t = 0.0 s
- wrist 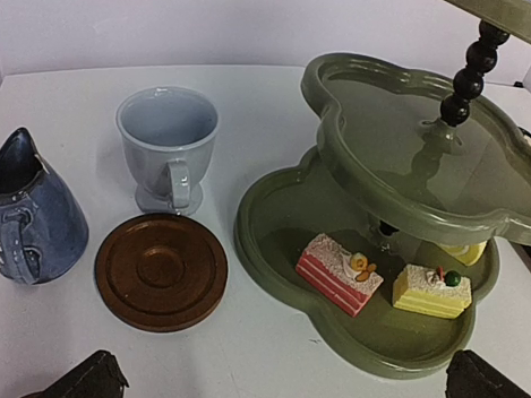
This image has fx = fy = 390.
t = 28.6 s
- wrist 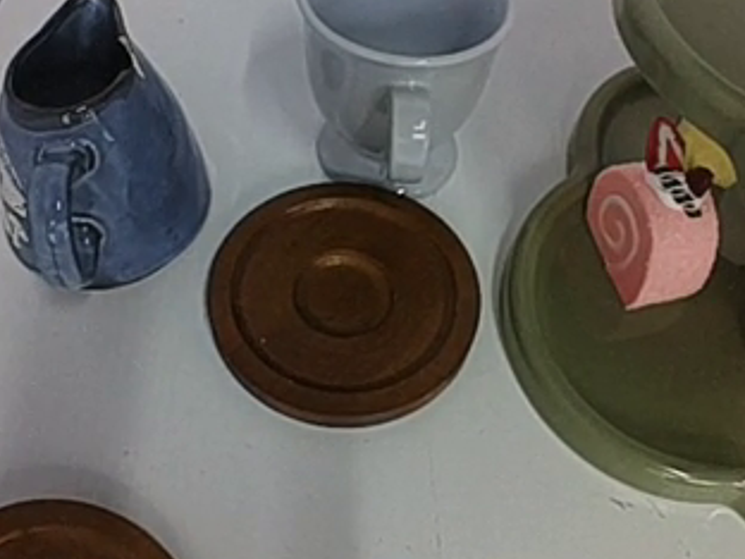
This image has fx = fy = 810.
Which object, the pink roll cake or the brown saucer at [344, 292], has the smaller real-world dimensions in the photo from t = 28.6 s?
pink roll cake
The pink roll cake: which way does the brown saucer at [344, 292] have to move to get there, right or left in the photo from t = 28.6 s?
right
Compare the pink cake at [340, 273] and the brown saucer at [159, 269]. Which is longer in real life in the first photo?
brown saucer
